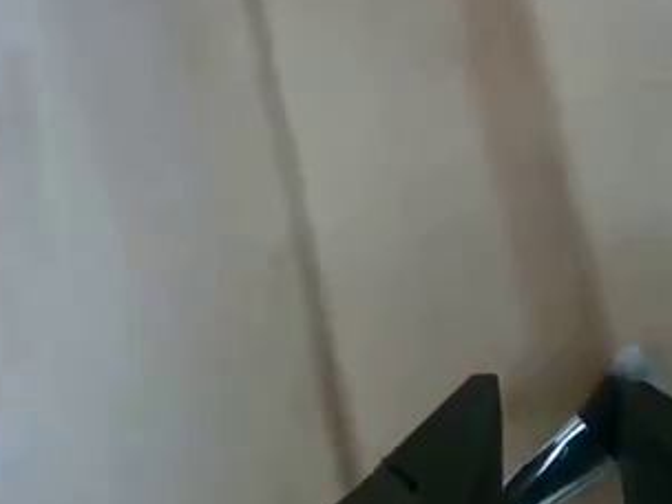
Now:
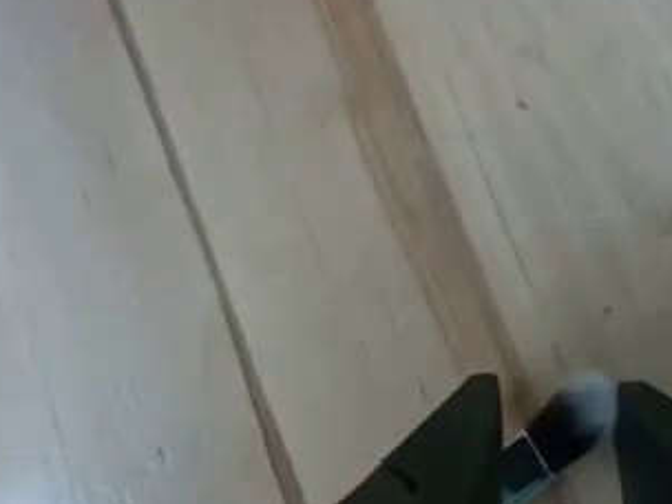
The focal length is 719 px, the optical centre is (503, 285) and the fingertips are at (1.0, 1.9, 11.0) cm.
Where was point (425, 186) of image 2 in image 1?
[542, 156]
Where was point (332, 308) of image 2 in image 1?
[422, 263]
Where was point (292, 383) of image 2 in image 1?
[366, 329]
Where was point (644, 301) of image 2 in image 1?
out of view
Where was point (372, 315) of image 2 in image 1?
[466, 275]
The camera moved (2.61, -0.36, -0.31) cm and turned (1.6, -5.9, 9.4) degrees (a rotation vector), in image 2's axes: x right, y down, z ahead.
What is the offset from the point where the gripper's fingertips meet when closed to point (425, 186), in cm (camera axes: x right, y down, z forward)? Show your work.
Match in image 1: (542, 156)
Lens distortion: small
Corrected for the turn = (542, 156) rotated by (-1.6, 5.9, -9.4) degrees = (596, 165)
Disparity in x = 596 - 425 = 171 px
Pixels from centre = 596 - 503 = 93 px
Depth = (focal length · move right - pixels from centre · move ahead) / disparity = (719 · 2.61 - 93 · (-0.31)) / 171 = (1876.59 - (-28.83)) / 171 = 1905.42 / 171 = 11.1 cm
Right of the camera = (x - centre x) · depth / focal length = (425 - 503) · 11.1 / 719 = -1.2 cm
Down from the camera = (y - centre y) · depth / focal length = (186 - 285) · 11.1 / 719 = -1.5 cm
Offset = (right, down, depth) - fingertips = (-1.2, -1.5, 11.1) - (1.0, 1.9, 11.0) = (-2.2, -3.4, 0.1) cm
Between the fingers? no
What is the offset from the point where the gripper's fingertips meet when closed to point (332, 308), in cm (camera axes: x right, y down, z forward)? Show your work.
Match in image 1: (422, 263)
Lens distortion: small
Corrected for the turn = (422, 263) rotated by (-1.6, 5.9, -9.4) degrees = (495, 290)
Disparity in x = 495 - 332 = 163 px
Pixels from centre = 495 - 503 = -8 px
Depth = (focal length · move right - pixels from centre · move ahead) / disparity = (719 · 2.61 - (-8) · (-0.31)) / 163 = (1876.59 - 2.48) / 163 = 1874.11 / 163 = 11.5 cm
Right of the camera = (x - centre x) · depth / focal length = (332 - 503) · 11.5 / 719 = -2.7 cm
Down from the camera = (y - centre y) · depth / focal length = (308 - 285) · 11.5 / 719 = 0.4 cm
Offset = (right, down, depth) - fingertips = (-2.7, 0.4, 11.5) - (1.0, 1.9, 11.0) = (-3.7, -1.5, 0.5) cm
Between the fingers? maybe
